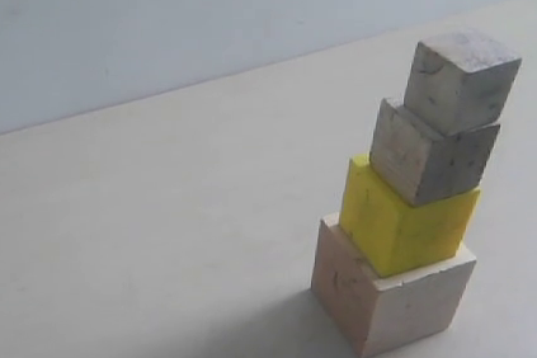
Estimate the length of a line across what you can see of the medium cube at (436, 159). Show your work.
Real size ≈ 6.7 cm
Endpoints: (372, 145), (482, 170)
Apparent size = √((482 − 372)² + (170 − 145)²) = 113 px
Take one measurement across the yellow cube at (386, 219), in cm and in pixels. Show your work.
Real size ≈ 8.1 cm
Endpoints: (342, 206), (460, 241)
Apparent size = √((460 − 342)² + (241 − 206)²) = 123 px
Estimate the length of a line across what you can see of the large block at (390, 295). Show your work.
Real size ≈ 11.0 cm
Endpoints: (312, 276), (455, 312)
Apparent size = √((455 − 312)² + (312 − 276)²) = 147 px
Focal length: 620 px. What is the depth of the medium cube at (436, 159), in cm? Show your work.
Depth = focal length × real size ÷ apparent size = 620 × 6.7 ÷ 113 = 36.8 cm
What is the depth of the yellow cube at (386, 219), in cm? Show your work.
Depth = focal length × real size ÷ apparent size = 620 × 8.1 ÷ 123 = 40.8 cm
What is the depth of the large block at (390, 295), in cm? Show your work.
Depth = focal length × real size ÷ apparent size = 620 × 11.0 ÷ 147 = 46.4 cm
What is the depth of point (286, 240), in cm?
56.1
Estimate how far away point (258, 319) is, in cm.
50.0
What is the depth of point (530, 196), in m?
0.600
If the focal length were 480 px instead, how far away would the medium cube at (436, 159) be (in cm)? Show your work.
Depth = focal length × real size ÷ apparent size = 480 × 6.7 ÷ 113 = 28.5 cm
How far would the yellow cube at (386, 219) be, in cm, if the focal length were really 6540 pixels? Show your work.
Depth = focal length × real size ÷ apparent size = 6540 × 8.1 ÷ 123 = 430.7 cm
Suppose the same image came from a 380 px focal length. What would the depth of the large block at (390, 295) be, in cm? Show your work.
Depth = focal length × real size ÷ apparent size = 380 × 11.0 ÷ 147 = 28.4 cm
